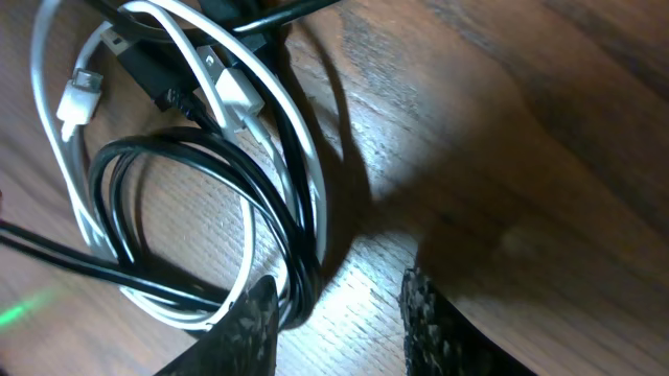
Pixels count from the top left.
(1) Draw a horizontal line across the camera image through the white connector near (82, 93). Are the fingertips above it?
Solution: No.
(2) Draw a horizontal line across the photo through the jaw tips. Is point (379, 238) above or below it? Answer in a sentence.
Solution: Point (379, 238) appears above the jaw tips in the photo.
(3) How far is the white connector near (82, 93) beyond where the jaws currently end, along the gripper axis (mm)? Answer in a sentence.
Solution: The forward offset of the white connector near (82, 93) from the gripper's fingertips along the gripper's pointing direction is 53 mm.
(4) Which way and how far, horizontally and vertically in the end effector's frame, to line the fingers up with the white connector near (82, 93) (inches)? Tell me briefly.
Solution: Move 3.6 in left and 2.0 in up.
